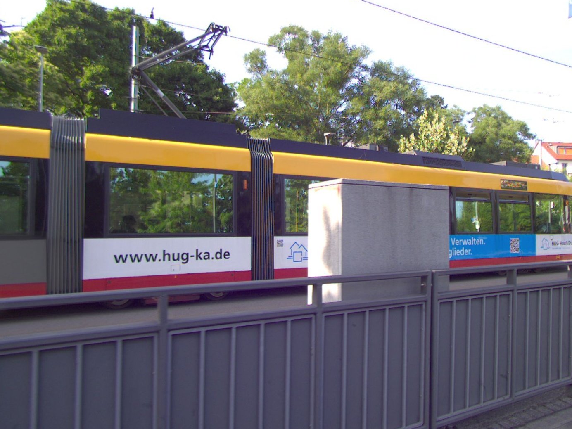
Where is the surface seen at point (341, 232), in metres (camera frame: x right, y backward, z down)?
(0.29, -2.11, 0.09)

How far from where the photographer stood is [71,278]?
23.3 ft

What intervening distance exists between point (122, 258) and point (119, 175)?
293cm

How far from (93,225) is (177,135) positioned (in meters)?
2.17

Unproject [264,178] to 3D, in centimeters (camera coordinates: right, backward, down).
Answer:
(-44, -855, -72)

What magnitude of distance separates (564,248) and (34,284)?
1472 cm

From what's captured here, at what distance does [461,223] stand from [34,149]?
32.6 feet

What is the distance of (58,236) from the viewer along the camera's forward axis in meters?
7.02

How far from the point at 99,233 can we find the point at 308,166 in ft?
14.0

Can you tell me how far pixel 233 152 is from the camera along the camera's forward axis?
8.23 m

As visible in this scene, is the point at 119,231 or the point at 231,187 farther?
the point at 231,187

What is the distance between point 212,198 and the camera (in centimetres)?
1050

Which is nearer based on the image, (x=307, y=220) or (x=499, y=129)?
(x=307, y=220)

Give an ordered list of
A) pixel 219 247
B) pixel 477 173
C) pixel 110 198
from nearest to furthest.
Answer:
1. pixel 110 198
2. pixel 219 247
3. pixel 477 173

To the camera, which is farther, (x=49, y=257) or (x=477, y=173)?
(x=477, y=173)

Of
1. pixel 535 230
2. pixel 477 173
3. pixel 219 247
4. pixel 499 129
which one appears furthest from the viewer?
pixel 499 129

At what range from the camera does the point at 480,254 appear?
11.1 meters

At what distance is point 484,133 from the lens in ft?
101

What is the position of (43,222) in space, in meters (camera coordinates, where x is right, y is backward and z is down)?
(-3.89, -6.93, 0.12)

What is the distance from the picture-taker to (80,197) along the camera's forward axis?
7.00 metres

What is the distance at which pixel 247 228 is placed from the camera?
8400 mm

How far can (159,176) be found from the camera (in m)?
9.91

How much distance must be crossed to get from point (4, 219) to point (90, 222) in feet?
4.02
